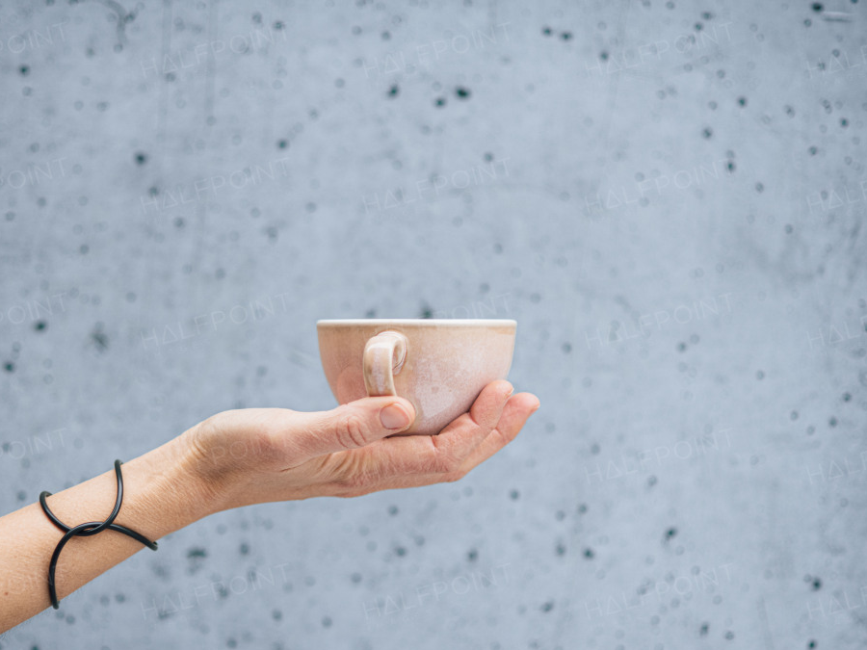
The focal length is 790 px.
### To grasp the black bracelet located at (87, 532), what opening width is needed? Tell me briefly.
About 0.063 m, judging by the image.

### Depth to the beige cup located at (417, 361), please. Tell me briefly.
Close to 0.368 m.

